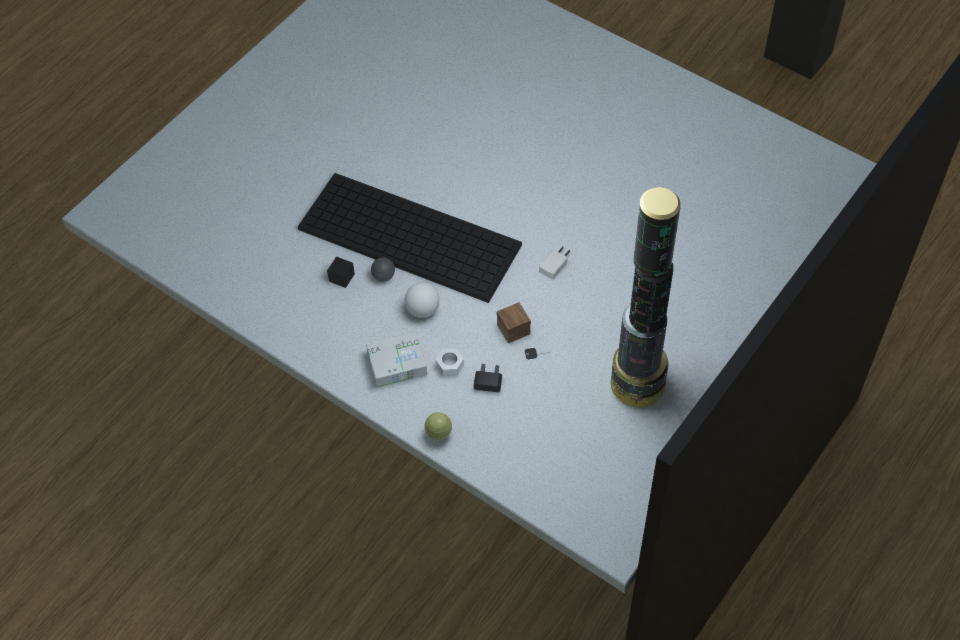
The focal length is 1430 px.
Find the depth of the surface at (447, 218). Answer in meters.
roughly 2.41 m
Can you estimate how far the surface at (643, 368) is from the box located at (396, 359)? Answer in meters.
roughly 0.39 m
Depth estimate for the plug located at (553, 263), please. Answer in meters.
roughly 2.35 m
